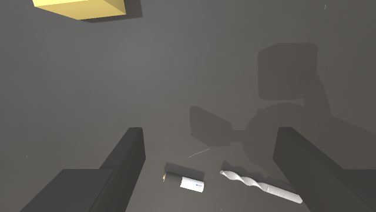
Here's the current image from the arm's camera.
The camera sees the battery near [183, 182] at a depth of 181 mm.
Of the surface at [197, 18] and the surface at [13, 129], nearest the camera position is the surface at [197, 18].
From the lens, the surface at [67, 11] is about 121 mm away.
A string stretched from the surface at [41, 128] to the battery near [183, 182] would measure 159 mm.
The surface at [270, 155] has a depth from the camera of 181 mm.
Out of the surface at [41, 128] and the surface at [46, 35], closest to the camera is the surface at [46, 35].
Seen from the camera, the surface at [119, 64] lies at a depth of 155 mm.
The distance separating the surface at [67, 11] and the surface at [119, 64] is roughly 51 mm.
